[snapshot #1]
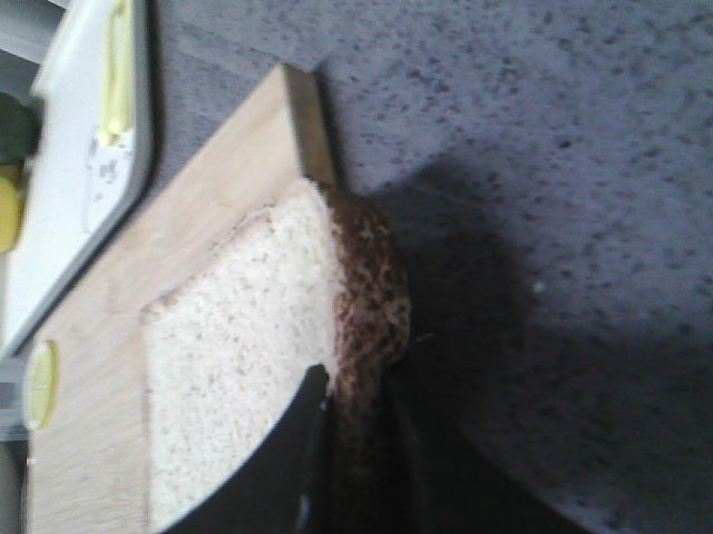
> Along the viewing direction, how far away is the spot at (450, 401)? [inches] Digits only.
5.7
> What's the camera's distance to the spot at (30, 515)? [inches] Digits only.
13.7
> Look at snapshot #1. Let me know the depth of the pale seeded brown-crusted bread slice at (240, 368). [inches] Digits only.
6.3
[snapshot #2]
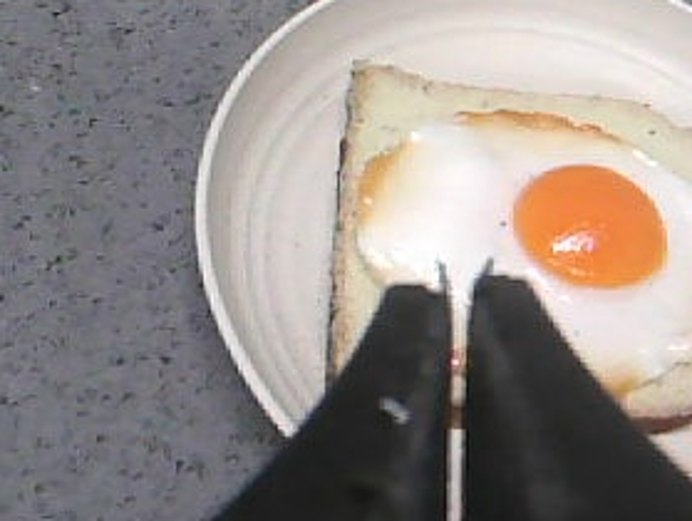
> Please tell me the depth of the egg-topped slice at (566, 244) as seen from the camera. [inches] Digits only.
12.6
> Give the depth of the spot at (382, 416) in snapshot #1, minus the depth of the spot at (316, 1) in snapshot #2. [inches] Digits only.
-11.6
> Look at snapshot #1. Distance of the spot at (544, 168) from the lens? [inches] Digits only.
5.4
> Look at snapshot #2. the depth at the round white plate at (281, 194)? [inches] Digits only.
13.5
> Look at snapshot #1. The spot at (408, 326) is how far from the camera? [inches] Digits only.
4.3
